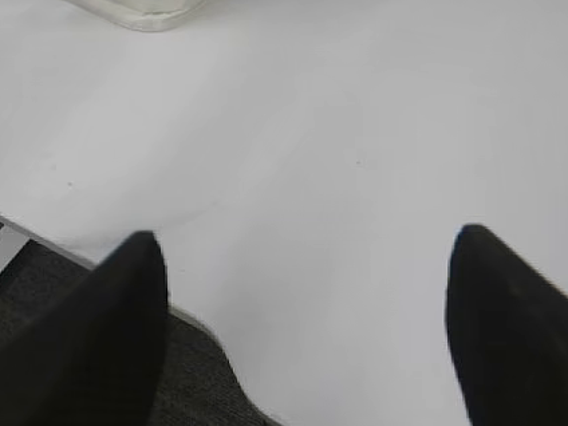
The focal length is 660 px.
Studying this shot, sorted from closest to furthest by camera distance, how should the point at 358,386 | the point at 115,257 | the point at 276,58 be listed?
the point at 115,257 < the point at 358,386 < the point at 276,58

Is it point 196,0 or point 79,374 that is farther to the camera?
point 196,0

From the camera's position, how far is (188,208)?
0.41 m

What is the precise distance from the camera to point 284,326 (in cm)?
36.3

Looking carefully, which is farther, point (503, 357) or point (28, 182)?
point (28, 182)

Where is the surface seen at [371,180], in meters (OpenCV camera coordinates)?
(0.054, -0.020, 0.401)

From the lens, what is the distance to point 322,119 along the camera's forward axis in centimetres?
43.0

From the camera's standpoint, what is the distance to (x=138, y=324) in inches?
4.12

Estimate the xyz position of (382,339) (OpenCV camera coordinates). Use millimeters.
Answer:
(52, 66, 351)

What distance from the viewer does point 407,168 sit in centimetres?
40.2

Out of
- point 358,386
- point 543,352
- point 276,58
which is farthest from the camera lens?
point 276,58

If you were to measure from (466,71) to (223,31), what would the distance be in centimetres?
18.2

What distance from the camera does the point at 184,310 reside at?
38.1cm

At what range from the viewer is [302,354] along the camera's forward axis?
354 millimetres

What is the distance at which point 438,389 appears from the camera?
33.5 cm

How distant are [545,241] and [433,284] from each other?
6.9 cm

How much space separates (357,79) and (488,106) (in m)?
0.09

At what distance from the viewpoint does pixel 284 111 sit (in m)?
0.44

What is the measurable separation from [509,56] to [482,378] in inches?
15.02

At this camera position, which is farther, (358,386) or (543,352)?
(358,386)

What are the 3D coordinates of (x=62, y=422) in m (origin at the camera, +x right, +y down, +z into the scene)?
(-0.024, 0.023, 0.077)

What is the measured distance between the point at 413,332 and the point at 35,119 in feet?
0.98

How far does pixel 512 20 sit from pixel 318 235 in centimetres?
21.9
